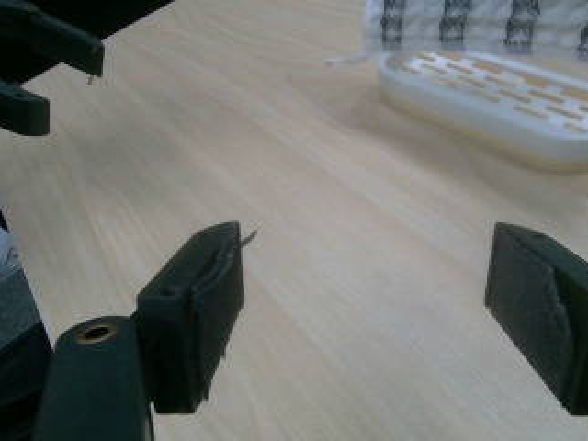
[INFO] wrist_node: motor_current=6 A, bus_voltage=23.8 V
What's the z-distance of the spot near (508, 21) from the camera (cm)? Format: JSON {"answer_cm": 18.8}
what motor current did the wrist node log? 6 A
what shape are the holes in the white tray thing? They are elongated slots with a roughly rectangular outline.
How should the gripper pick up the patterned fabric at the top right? pinch a loose edge gently
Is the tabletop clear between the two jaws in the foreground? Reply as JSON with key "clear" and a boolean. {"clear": true}
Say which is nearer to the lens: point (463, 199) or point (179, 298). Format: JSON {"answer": "point (179, 298)"}
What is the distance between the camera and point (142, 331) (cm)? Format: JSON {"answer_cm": 6.9}
